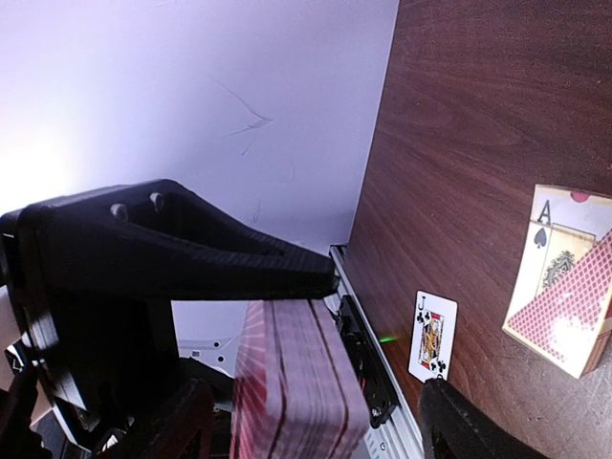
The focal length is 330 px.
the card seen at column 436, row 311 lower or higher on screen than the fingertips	Higher.
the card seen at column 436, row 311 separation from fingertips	21.6 centimeters.
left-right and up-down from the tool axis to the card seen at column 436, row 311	11.3 centimeters right / 9.3 centimeters down.
